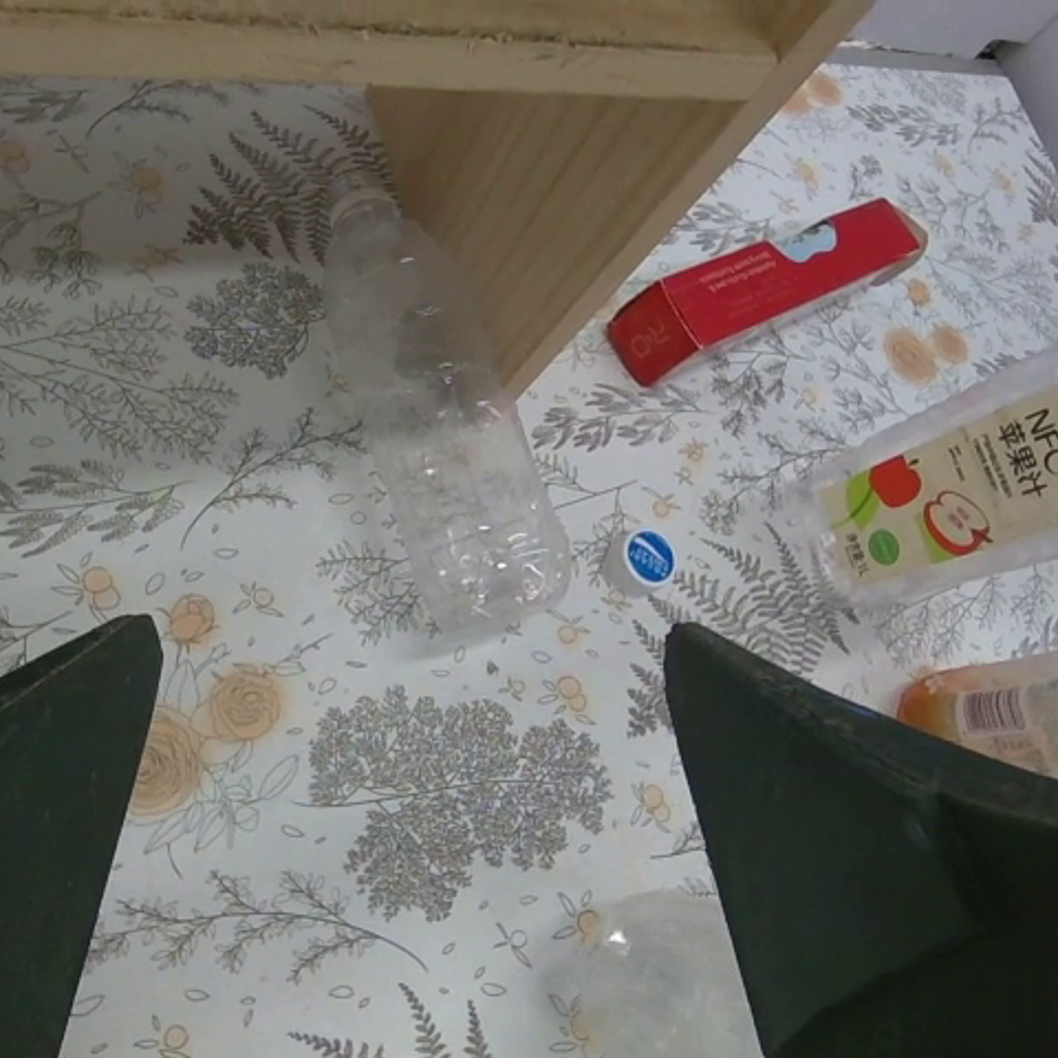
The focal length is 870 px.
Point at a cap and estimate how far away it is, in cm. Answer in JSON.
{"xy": [638, 567], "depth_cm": 39.6}
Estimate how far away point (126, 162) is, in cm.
39.7
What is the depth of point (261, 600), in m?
0.35
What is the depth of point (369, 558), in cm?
37.1
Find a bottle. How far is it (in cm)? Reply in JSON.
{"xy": [446, 441], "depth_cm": 38.0}
